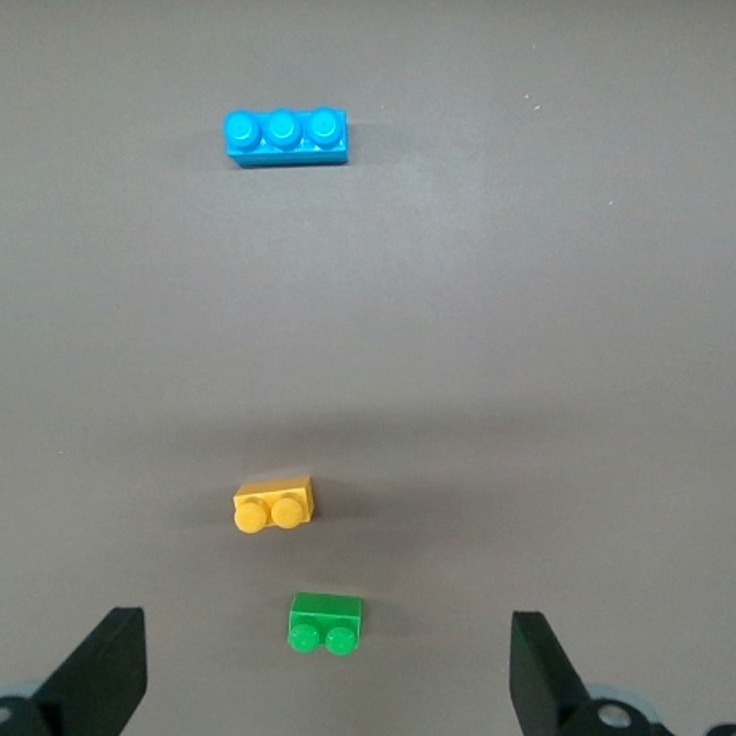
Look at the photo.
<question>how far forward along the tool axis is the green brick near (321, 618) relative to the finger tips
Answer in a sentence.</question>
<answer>Counting only the direction the gripper points, the green brick near (321, 618) is ahead of the jaw tips by 362 millimeters.</answer>
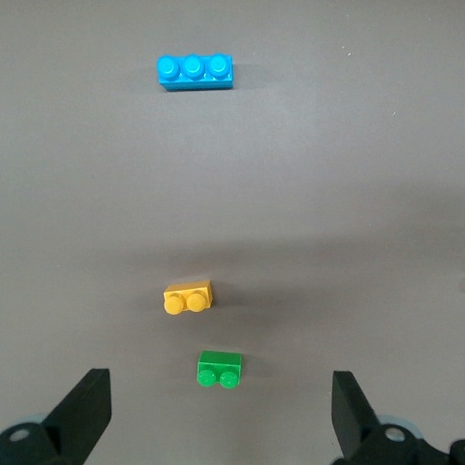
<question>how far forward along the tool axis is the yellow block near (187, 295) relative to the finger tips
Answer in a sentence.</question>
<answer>Counting only the direction the gripper points, the yellow block near (187, 295) is ahead of the jaw tips by 360 millimeters.</answer>
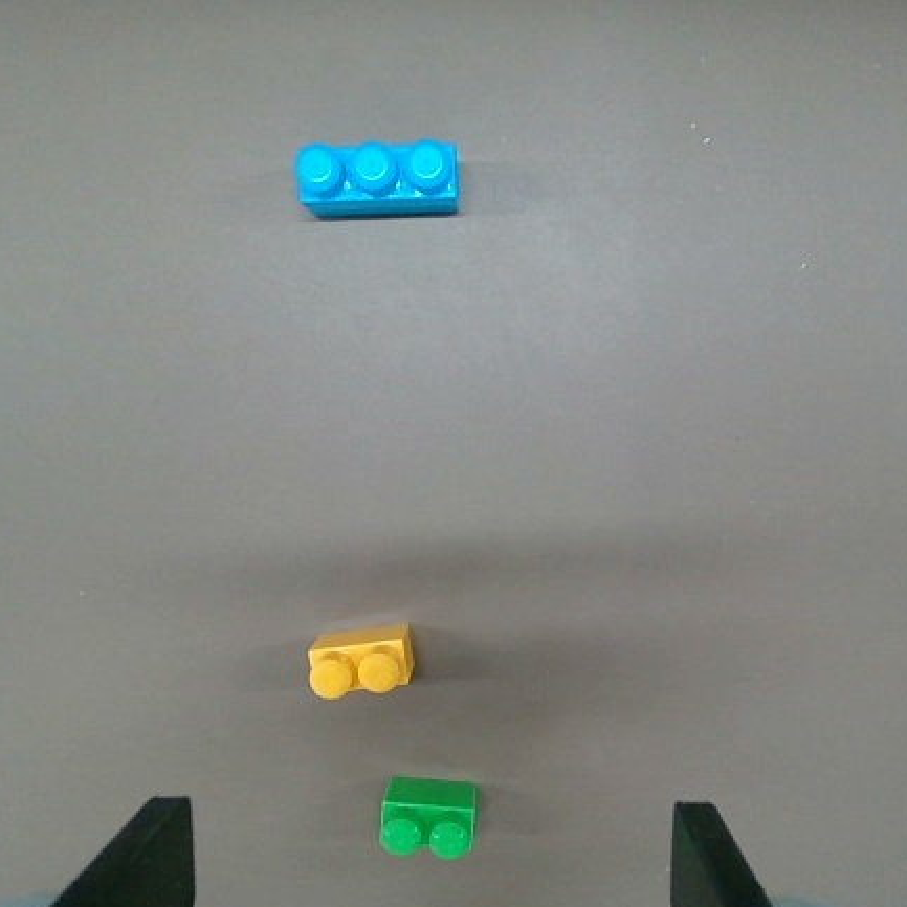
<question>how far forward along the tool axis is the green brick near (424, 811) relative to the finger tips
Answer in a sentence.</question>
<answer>Counting only the direction the gripper points, the green brick near (424, 811) is ahead of the jaw tips by 362 millimeters.</answer>
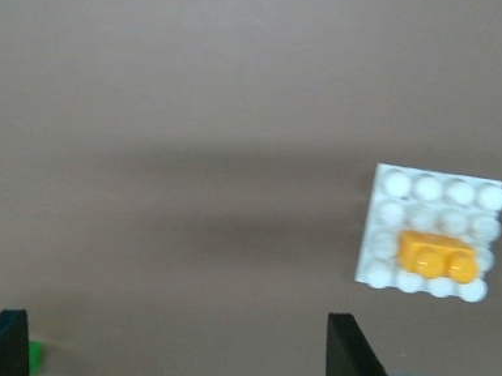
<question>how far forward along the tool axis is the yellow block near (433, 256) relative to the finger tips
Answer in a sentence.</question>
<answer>Counting only the direction the gripper points, the yellow block near (433, 256) is ahead of the jaw tips by 299 millimeters.</answer>
